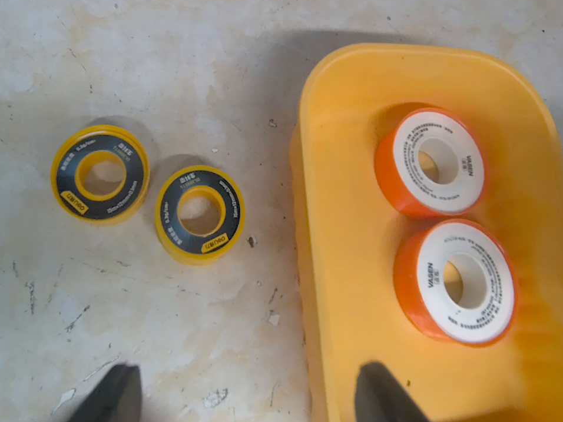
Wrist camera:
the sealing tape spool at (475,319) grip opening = 7.2 cm.
